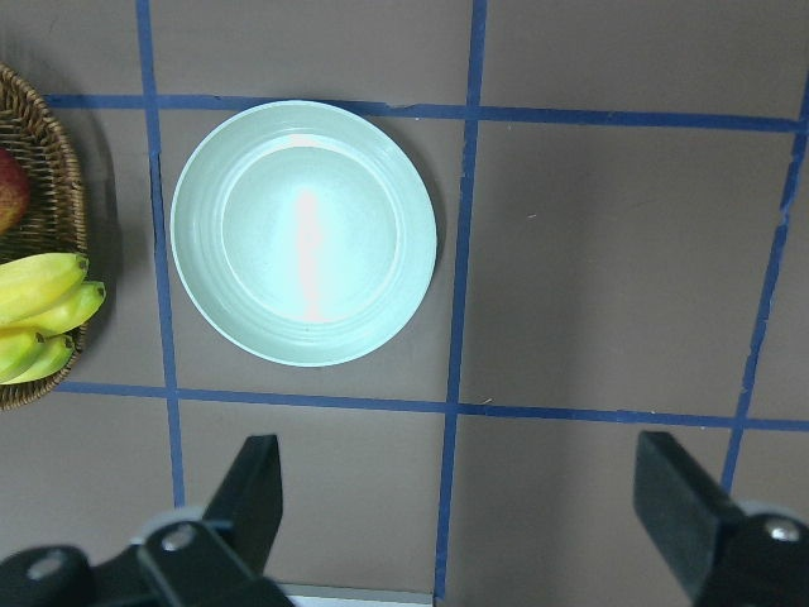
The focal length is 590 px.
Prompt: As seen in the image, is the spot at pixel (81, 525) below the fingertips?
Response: yes

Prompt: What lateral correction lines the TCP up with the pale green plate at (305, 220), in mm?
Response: left 102 millimeters

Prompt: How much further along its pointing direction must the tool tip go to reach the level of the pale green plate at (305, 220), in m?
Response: 0.303 meters

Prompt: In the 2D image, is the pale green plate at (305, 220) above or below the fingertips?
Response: above

